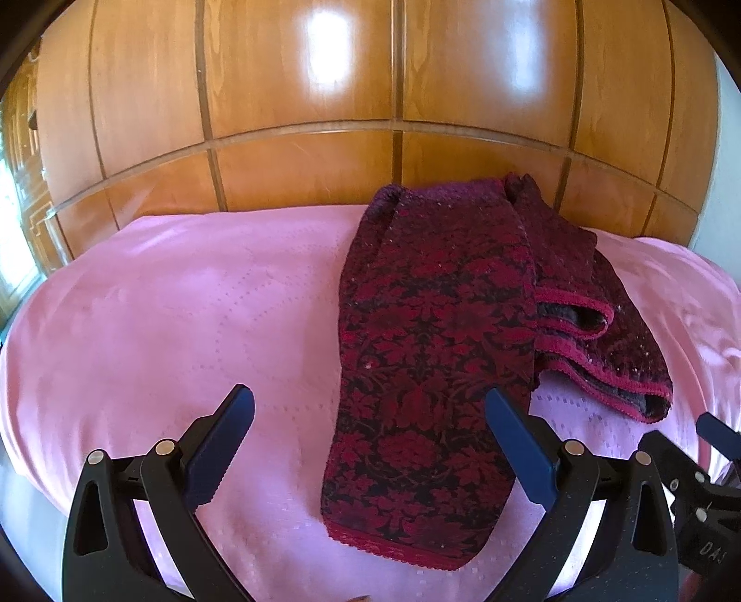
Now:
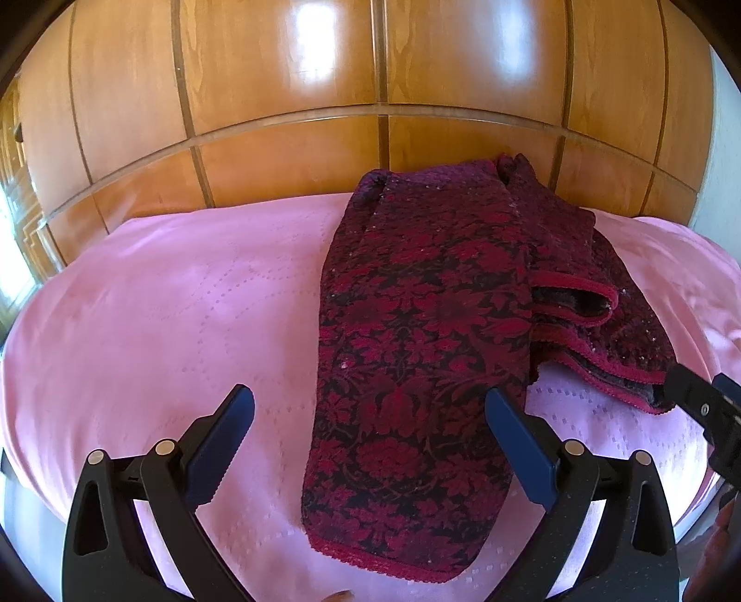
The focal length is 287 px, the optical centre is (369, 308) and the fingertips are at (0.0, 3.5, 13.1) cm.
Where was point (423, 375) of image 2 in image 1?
[441, 375]
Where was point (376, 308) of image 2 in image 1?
[398, 315]
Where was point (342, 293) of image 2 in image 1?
[365, 301]
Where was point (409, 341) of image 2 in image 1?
[429, 345]
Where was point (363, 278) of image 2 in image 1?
[385, 288]
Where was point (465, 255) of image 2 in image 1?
[479, 271]
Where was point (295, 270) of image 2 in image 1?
[312, 277]
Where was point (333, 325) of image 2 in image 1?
[357, 330]
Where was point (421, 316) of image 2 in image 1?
[439, 324]
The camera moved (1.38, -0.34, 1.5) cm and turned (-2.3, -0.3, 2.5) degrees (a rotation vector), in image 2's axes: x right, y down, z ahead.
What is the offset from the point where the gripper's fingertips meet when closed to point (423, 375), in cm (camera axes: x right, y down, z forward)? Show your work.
In image 1: (441, 375)
Lens distortion: small
With the camera's turn undone = (441, 375) rotated by (2.3, 0.3, -2.5) degrees = (445, 360)
Shift in x = 445 - 423 = 22 px
Pixels from centre = 445 - 369 = 76 px
Depth = (focal length · move right - pixels from centre · move ahead) / shift = (287 · 1.38 - 76 · 1.5) / 22 = (396.06 - 114) / 22 = 282.06 / 22 = 12.8 cm
Right of the camera = (x - centre x) · depth / focal length = (423 - 369) · 12.8 / 287 = 2.4 cm
Down from the camera = (y - centre y) · depth / focal length = (375 - 308) · 12.8 / 287 = 3.0 cm
From the fingertips = (right, down, depth) - fingertips = (2.4, 3.0, 12.8) - (0.0, 3.5, 13.1) = (2.4, -0.5, -0.3) cm
Between the fingers? maybe
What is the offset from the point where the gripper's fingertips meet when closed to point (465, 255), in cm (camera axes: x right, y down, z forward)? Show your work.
In image 1: (479, 271)
Lens distortion: too large to triangulate
Estimated depth ≈ 17.0 cm
Right of the camera ≈ 6.0 cm
Down from the camera ≈ -3.3 cm
From the fingertips = (right, down, depth) - fingertips = (6.0, -3.3, 17.0) - (0.0, 3.5, 13.1) = (6.0, -6.8, 3.9) cm
Between the fingers? no
